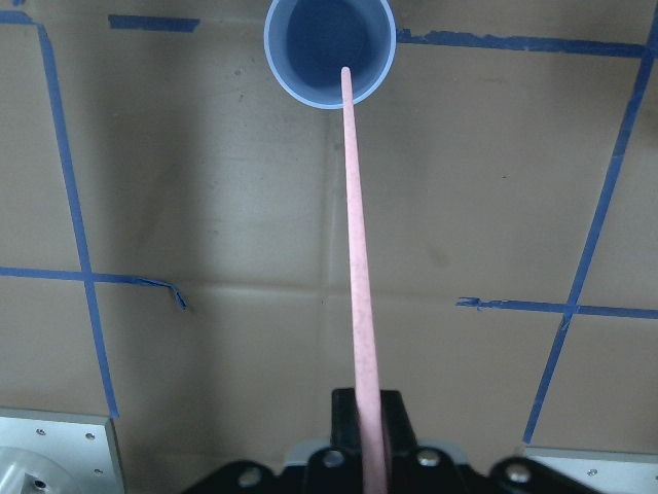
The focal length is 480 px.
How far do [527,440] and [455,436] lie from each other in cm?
8.3

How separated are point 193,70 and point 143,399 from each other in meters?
0.37

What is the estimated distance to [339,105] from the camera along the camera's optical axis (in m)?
0.29

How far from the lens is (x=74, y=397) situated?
1.809 feet

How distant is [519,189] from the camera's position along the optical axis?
16.67 inches

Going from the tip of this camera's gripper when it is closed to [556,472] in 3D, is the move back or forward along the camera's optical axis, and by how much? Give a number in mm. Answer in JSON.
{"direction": "back", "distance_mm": 53}

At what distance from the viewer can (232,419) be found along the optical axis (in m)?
0.56

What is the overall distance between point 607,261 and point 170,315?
1.433 feet

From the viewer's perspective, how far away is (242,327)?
0.50 metres

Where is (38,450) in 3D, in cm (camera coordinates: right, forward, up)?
(-36.3, 57.7, -25.2)

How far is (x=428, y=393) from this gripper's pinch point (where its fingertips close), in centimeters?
39.2

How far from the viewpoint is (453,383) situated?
0.52 metres

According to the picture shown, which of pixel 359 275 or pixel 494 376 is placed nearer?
pixel 359 275

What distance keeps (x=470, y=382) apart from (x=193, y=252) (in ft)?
1.06

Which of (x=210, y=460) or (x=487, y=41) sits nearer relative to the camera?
(x=487, y=41)

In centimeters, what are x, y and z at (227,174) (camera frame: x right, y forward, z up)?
(-9.7, 43.0, 6.3)

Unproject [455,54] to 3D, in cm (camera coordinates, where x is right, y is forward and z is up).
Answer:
(9.6, 37.9, 15.1)

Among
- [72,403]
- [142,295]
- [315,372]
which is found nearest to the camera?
[142,295]

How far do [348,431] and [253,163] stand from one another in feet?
1.08

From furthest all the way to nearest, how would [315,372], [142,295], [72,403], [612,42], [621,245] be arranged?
1. [72,403]
2. [315,372]
3. [142,295]
4. [621,245]
5. [612,42]

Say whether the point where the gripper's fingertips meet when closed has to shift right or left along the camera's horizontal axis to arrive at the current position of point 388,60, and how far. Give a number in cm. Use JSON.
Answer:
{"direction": "right", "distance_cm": 2.1}

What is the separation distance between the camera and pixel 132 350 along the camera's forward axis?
1.701 feet

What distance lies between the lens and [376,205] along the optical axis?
1.428 ft

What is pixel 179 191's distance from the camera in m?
0.44

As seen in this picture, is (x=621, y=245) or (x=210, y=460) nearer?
(x=621, y=245)

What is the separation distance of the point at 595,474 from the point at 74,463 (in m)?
0.63

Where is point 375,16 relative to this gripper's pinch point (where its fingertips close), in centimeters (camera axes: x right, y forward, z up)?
(1.7, 16.1, 21.3)
